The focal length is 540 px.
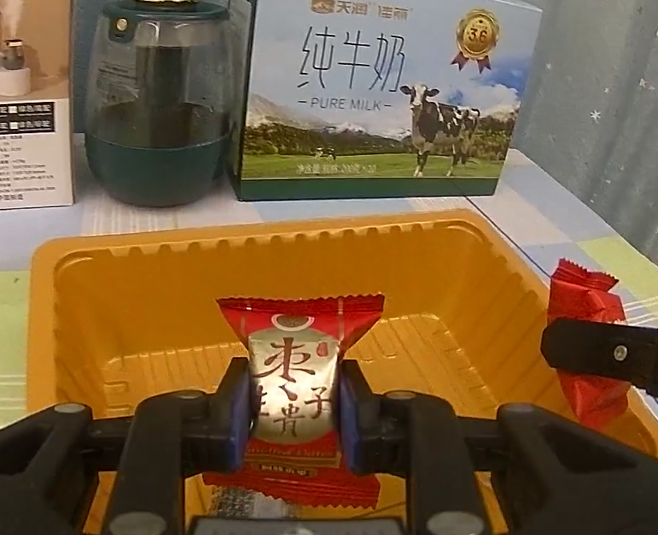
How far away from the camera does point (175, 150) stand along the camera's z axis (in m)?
0.400

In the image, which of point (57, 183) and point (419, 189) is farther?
point (419, 189)

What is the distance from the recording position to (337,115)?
17.54 inches

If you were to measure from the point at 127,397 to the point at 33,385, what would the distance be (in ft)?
0.273

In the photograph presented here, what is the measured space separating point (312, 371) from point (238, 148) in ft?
1.095

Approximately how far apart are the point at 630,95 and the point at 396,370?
84.5 centimetres

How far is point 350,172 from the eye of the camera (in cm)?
48.2

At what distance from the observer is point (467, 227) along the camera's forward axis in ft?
1.118

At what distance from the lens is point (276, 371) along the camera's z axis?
14.1 cm

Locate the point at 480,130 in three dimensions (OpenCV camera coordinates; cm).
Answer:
(14.9, -13.1, 50.2)

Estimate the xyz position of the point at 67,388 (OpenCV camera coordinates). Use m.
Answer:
(-0.108, 0.052, 0.204)

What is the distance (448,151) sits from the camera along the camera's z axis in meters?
0.505

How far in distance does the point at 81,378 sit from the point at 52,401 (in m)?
0.049

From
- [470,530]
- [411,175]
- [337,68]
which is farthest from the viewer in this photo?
[411,175]

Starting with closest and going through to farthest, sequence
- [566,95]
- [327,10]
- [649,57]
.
[327,10], [566,95], [649,57]

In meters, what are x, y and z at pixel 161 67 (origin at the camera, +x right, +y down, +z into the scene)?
(-0.122, -0.146, 0.363)

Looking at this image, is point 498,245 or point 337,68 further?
point 337,68

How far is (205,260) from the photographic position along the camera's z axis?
0.281 metres

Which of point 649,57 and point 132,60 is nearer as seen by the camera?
point 132,60

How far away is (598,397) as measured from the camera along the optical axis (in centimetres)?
17.8

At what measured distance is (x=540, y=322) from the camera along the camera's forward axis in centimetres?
29.2

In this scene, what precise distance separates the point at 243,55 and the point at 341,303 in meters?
0.311

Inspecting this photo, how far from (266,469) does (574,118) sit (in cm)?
81.0
